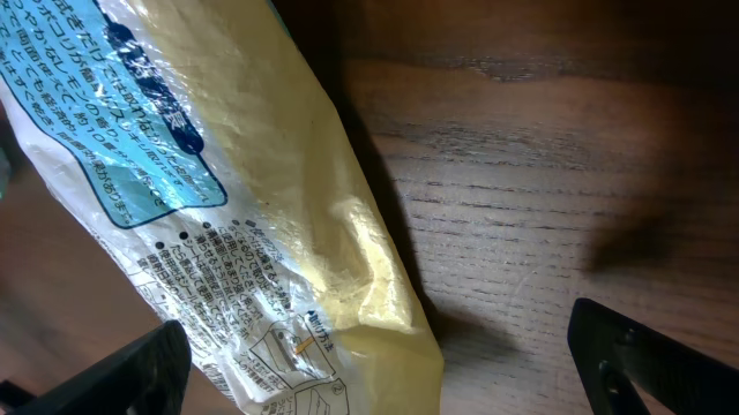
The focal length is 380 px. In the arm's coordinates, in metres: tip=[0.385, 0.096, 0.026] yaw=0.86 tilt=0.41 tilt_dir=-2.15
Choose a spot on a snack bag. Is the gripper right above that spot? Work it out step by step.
Snack bag: at (173, 117)
Spot straight below the gripper: (402, 276)
Gap right in the image ≈ -0.039 m
Gap up in the image ≈ 0.056 m
Image right, in the arm's axes = (cos(yaw), sin(yaw)) = (cos(0.86), sin(0.86)) = (0.652, 0.758)
Image up, in the arm's axes = (-sin(yaw), cos(yaw)) = (-0.758, 0.652)
Move = gap right × image right + gap up × image up = -0.039 × (0.652, 0.758) + 0.056 × (-0.758, 0.652) = (-0.068, 0.007) m
New position = tip + move = (0.385, 0.096) + (-0.068, 0.007) = (0.317, 0.103) m
Length of the move = √((-0.068)² + 0.007²) = 0.068 m
Lined up (within 0.02 m)? 0.068 ≥ 0.02, so no
